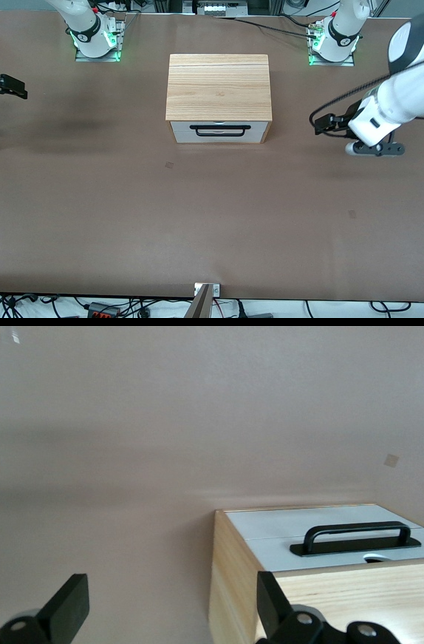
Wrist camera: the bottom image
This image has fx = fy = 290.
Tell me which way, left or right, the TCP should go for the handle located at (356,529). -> Right
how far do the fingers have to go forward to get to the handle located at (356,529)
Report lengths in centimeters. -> 22 cm
